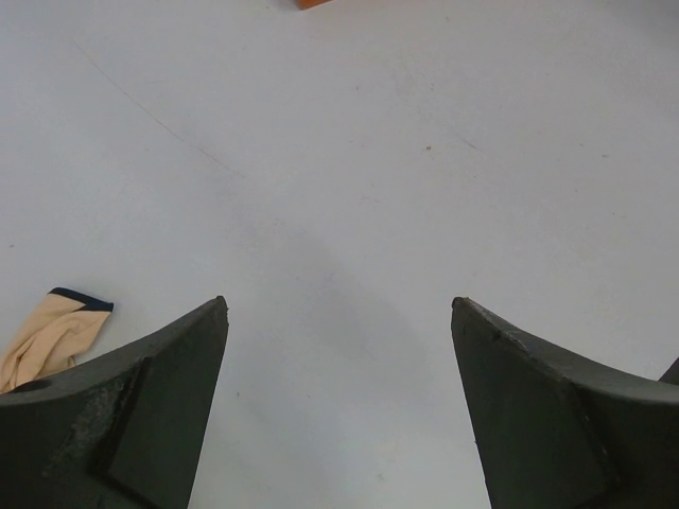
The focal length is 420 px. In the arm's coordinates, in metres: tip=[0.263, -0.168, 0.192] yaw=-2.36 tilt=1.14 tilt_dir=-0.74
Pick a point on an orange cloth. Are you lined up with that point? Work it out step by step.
Orange cloth: at (62, 328)
Spot straight below the gripper: (365, 338)
Offset right in the image ≈ -0.230 m
Offset up in the image ≈ 0.008 m
Image right, in the arm's axes = (cos(yaw), sin(yaw)) = (cos(-2.36), sin(-2.36)) = (-0.710, -0.704)
Image up, in the arm's axes = (-sin(yaw), cos(yaw)) = (0.704, -0.710)
Move = offset right × image right + offset up × image up = -0.230 × (-0.710, -0.704) + 0.008 × (0.704, -0.710) = (0.169, 0.156) m
New position = tip + move = (0.263, -0.168) + (0.169, 0.156) = (0.432, -0.012) m
Distance to move = √(0.169² + 0.156²) = 0.230 m
Lined up (within 0.02 m)? 0.230 ≥ 0.02, so no
